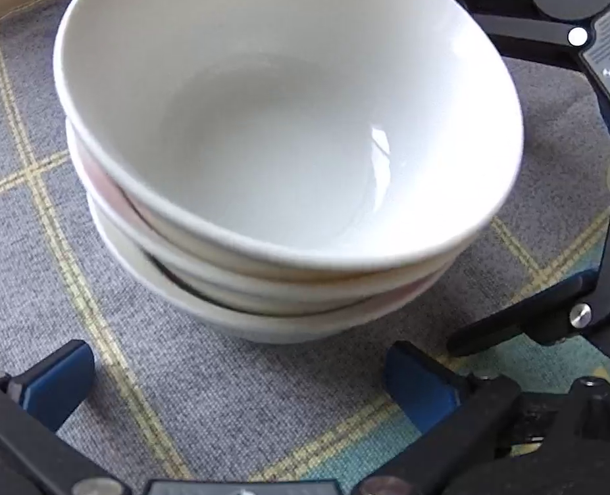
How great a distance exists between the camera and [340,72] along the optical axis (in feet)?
0.475

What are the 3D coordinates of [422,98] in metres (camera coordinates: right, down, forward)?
(0.034, -0.042, 0.133)

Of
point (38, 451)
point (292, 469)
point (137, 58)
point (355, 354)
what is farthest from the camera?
point (355, 354)

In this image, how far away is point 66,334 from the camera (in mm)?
152

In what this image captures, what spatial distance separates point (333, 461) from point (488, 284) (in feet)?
0.289

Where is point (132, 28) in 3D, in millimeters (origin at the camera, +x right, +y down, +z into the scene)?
(-44, -57, 113)

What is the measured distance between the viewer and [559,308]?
0.132 m

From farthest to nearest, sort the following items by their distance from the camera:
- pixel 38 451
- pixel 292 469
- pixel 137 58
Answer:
1. pixel 292 469
2. pixel 137 58
3. pixel 38 451

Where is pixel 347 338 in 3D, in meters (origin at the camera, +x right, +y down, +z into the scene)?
(0.015, 0.031, 0.163)

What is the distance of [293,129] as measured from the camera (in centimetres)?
14.6

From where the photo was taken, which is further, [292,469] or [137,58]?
[292,469]

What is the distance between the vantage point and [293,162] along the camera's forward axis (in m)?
0.144

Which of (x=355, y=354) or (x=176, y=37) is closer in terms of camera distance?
(x=176, y=37)

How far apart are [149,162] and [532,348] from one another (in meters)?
0.148

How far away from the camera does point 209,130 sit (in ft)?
0.461

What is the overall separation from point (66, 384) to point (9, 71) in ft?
0.628

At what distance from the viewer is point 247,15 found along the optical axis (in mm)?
134

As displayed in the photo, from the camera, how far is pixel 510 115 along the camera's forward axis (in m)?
0.110

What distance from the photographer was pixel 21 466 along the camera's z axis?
62 millimetres

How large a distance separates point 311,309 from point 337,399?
6.7cm

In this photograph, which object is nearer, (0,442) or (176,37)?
(0,442)

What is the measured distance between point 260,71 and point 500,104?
7.3 centimetres

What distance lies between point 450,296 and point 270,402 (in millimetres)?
76
